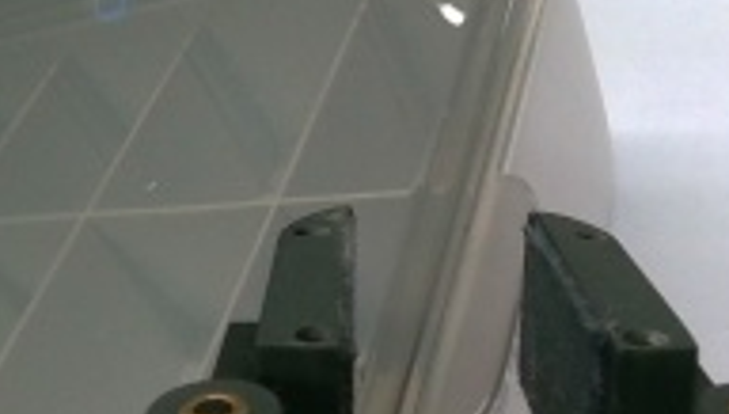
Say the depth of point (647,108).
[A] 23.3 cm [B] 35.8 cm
A
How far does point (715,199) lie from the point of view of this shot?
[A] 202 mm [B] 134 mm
A
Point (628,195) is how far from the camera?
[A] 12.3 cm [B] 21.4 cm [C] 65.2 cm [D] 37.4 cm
B
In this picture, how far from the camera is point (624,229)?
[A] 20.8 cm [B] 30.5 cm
A
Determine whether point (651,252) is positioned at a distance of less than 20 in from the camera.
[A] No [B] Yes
B
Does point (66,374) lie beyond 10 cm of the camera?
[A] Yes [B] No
A
